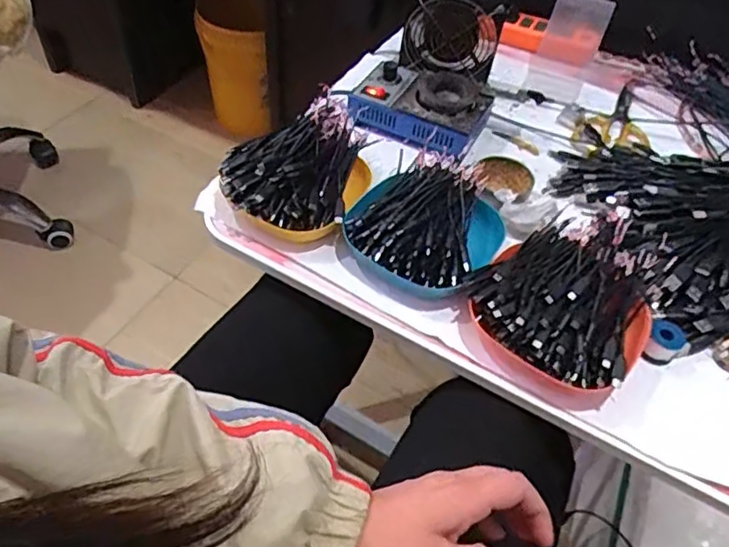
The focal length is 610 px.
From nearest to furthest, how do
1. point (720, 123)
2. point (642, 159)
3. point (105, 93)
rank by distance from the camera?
point (642, 159), point (720, 123), point (105, 93)

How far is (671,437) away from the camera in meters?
0.50

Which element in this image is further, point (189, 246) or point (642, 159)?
point (189, 246)

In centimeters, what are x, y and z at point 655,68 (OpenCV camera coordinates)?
(39.1, -27.7, 83.4)

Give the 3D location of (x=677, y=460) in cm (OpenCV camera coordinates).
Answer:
(23.6, 14.1, 48.7)

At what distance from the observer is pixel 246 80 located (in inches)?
54.33

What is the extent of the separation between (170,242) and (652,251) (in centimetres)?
95.3

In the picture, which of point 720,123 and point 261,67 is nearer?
point 720,123

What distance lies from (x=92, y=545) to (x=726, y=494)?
449 millimetres

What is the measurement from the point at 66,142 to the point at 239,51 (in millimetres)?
476

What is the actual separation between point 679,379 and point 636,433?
7.6 cm

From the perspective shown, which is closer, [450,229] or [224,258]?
[450,229]

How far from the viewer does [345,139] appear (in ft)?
2.07

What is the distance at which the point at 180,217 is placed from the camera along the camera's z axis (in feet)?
4.23

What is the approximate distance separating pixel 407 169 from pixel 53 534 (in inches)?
19.83

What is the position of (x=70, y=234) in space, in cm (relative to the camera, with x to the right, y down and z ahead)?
(-59.5, -8.0, 118.5)

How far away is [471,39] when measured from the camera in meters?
0.76

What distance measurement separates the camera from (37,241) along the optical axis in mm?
1176

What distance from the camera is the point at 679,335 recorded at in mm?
538

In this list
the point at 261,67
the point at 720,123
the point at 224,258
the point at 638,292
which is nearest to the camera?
the point at 638,292

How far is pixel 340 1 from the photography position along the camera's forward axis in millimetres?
1175

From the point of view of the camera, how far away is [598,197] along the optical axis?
636mm

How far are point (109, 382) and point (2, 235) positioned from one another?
996 millimetres
